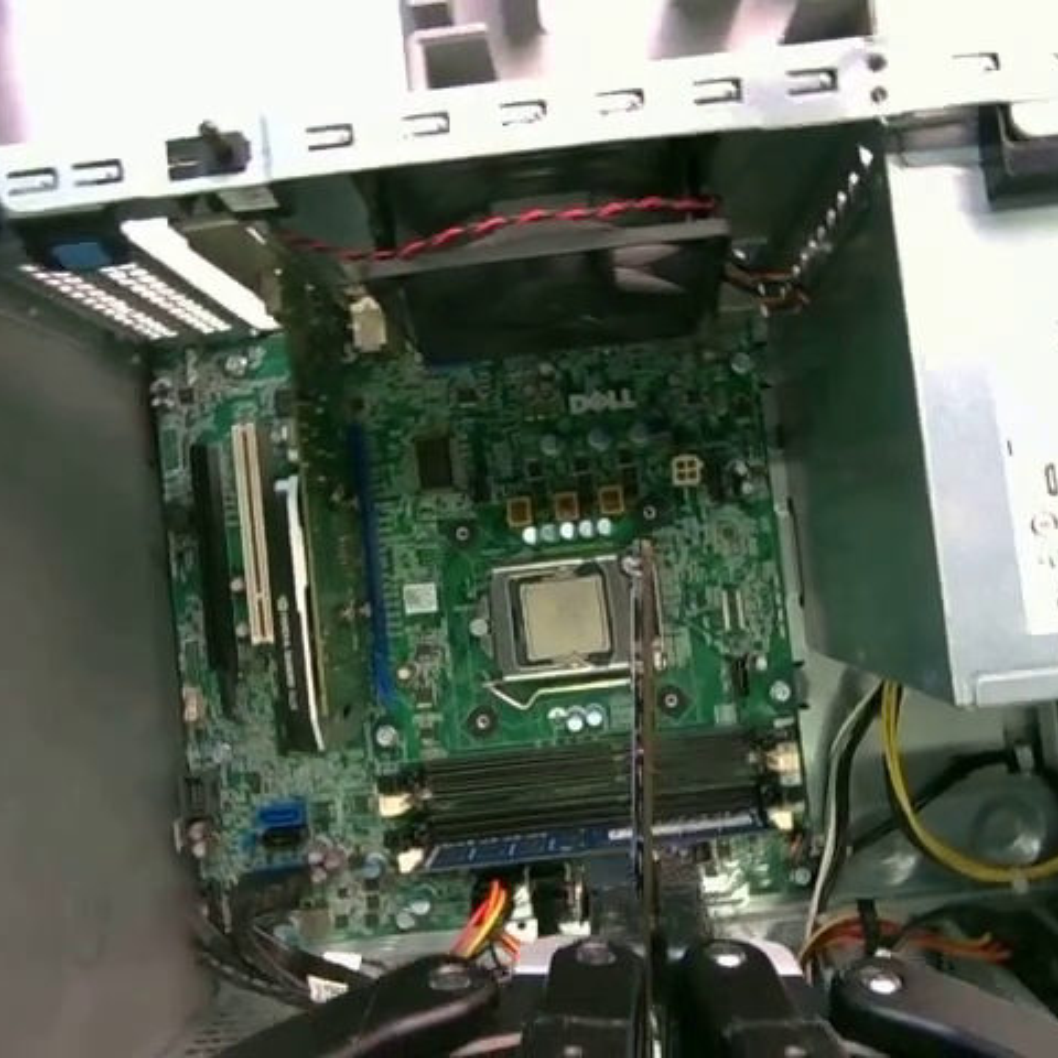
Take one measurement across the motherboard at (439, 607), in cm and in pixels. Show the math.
Physical span: about 24.0 cm
Endpoints: (178, 624), (781, 585)
Span in pixels = sqrt((781 - 178)^2 + (624 - 585)^2) = 604 px
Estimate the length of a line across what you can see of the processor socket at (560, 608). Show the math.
Physical span: about 4.5 cm
Endpoints: (555, 560), (567, 674)
Span in pixels = sqrt((567 - 555)^2 + (674 - 560)^2) = 115 px
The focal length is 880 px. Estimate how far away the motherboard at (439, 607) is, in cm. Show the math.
Distance = focal length * physical span / span in pixels = 880 * 24.0 / 604 = 35.0 cm
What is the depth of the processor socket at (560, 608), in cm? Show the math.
Distance = focal length * physical span / span in pixels = 880 * 4.5 / 115 = 34.4 cm
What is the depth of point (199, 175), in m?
0.196
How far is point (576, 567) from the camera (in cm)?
34.2
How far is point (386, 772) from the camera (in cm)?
34.5
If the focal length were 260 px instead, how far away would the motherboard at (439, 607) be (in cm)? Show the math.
Distance = focal length * physical span / span in pixels = 260 * 24.0 / 604 = 10.3 cm
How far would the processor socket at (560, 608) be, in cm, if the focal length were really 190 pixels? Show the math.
Distance = focal length * physical span / span in pixels = 190 * 4.5 / 115 = 7.4 cm
